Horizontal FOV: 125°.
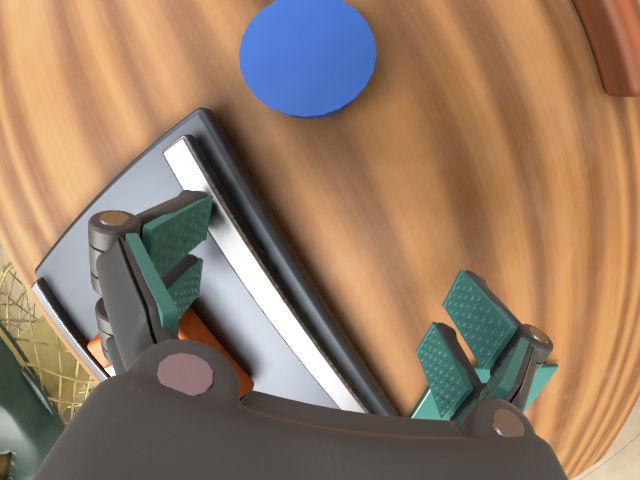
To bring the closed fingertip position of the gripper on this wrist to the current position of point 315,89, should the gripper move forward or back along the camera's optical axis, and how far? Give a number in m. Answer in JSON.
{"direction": "back", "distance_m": 0.023}

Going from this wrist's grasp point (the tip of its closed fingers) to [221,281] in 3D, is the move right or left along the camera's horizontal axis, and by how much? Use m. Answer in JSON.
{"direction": "left", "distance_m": 0.054}

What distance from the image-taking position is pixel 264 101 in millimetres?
108

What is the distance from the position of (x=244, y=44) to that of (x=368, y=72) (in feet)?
0.171

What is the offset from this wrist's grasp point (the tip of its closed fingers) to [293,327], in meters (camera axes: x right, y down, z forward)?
(-0.016, 0.024, 0.014)

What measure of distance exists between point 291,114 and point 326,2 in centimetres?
5.2

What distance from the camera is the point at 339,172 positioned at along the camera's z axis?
139 millimetres

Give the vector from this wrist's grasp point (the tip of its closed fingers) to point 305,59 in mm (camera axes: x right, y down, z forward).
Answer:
(-9, -90, -28)

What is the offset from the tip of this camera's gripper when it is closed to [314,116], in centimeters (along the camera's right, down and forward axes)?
(-0.5, -7.1, -1.3)

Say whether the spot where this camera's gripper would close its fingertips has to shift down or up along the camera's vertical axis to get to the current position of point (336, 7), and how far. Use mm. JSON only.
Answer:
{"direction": "up", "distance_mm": 114}

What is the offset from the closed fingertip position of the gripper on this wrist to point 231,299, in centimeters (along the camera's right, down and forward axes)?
(-5.0, 1.2, 2.2)

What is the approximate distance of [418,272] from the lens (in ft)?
0.512

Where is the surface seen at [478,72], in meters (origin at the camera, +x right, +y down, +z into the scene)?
(0.081, -0.086, 0.117)

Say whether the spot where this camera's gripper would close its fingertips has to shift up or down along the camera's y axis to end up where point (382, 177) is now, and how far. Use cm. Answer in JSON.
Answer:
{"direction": "up", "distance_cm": 5.0}

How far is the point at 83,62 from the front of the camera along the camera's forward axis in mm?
115

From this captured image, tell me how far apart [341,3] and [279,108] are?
2.08 inches

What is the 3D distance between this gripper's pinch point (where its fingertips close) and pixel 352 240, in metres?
0.033

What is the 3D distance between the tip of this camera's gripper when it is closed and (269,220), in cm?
4.0

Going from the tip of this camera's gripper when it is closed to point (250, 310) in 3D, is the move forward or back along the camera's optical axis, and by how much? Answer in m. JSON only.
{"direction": "forward", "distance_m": 0.024}

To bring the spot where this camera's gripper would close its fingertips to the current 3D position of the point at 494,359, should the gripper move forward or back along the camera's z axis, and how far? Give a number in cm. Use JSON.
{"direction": "back", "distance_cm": 4.2}
